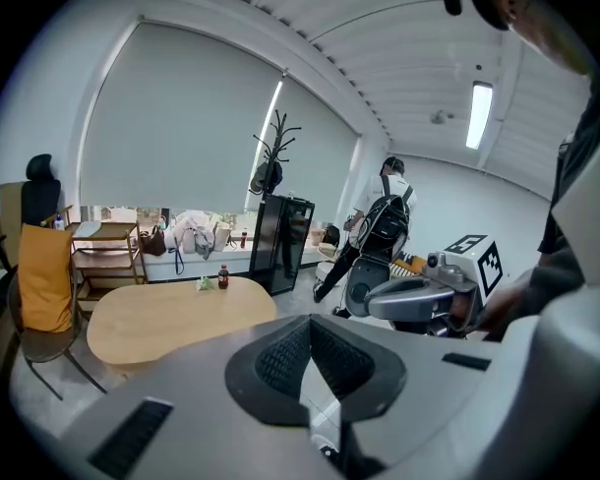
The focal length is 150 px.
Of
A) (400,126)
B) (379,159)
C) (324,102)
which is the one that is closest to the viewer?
(324,102)

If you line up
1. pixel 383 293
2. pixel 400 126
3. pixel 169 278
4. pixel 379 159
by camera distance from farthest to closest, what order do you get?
pixel 379 159 → pixel 400 126 → pixel 169 278 → pixel 383 293

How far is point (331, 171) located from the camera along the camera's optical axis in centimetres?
226.5

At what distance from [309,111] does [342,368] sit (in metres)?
2.350

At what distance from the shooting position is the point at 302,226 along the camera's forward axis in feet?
4.998

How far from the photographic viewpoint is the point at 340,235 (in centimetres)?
276.6

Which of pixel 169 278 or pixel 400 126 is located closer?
pixel 169 278

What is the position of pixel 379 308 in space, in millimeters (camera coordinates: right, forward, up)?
(89, 149, -78)

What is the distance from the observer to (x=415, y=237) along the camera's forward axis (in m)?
2.469

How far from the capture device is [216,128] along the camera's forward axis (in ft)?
3.739

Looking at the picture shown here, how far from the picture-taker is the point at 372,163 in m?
2.564

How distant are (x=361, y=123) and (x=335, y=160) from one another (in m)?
0.835

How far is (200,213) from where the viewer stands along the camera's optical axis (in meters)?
1.432

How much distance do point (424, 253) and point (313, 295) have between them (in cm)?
231.3

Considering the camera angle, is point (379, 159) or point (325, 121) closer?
point (325, 121)

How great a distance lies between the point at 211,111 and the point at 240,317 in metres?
1.734

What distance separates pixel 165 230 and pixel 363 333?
1686 mm

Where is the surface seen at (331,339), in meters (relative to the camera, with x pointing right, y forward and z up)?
(0.019, 0.080, -0.061)

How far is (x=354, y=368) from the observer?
0.060m

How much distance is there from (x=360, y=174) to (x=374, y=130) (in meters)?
0.891

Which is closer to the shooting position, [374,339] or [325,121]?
[374,339]

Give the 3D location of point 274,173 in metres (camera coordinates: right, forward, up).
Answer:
(-0.215, 1.195, 0.563)

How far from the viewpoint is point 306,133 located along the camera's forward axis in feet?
5.631
